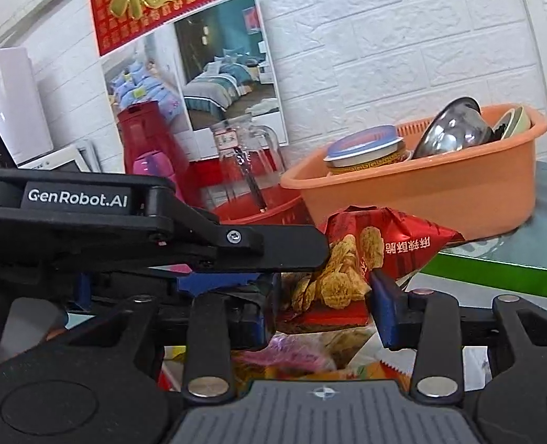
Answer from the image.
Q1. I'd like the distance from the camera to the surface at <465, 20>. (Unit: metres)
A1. 0.459 m

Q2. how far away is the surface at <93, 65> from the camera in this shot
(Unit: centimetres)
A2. 71.4 cm

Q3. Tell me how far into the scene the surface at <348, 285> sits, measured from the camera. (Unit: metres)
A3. 0.120 m

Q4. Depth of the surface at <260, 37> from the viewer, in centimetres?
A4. 56.2 cm

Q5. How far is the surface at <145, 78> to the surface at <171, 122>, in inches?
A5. 4.0 in

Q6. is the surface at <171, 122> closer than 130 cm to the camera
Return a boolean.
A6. True

